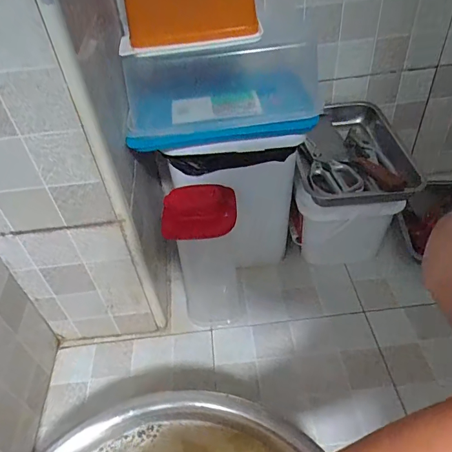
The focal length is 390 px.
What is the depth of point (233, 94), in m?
0.546
